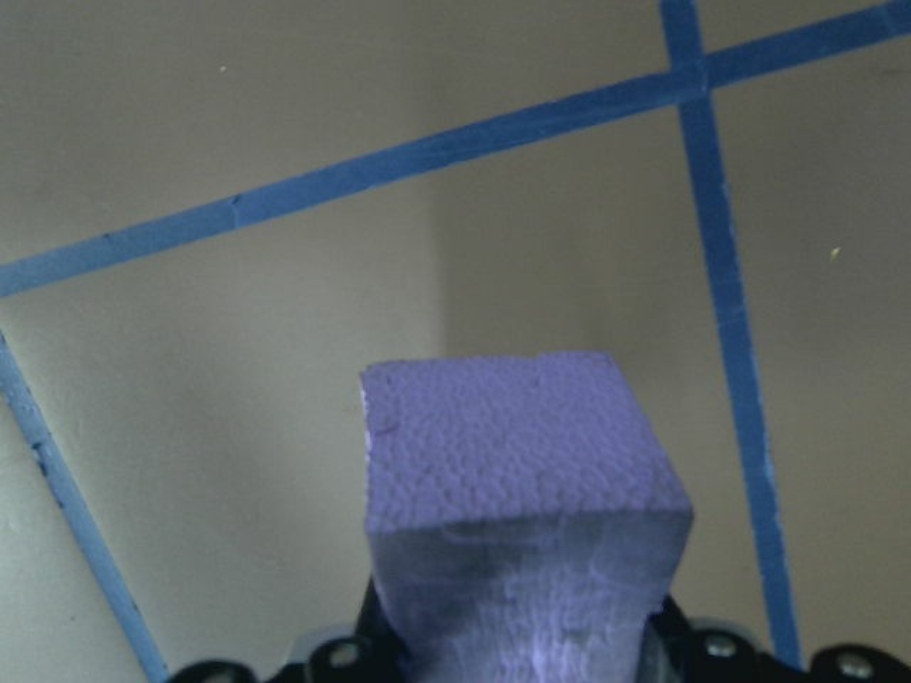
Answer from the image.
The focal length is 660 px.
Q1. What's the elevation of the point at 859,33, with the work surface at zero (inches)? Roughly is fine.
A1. Roughly 0 in

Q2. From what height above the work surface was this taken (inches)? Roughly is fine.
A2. Roughly 8 in

